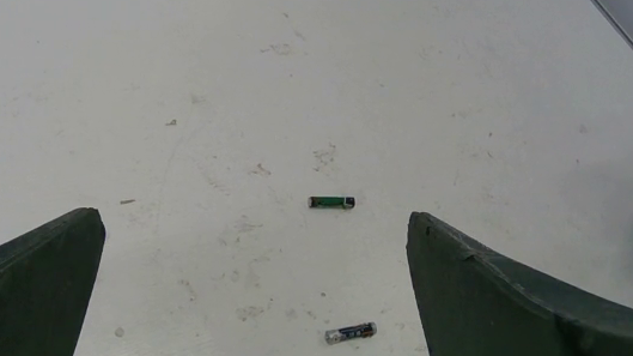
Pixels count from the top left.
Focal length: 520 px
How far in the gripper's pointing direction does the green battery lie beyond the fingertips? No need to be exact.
19 centimeters
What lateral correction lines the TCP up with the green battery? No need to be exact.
Right: 5 centimeters
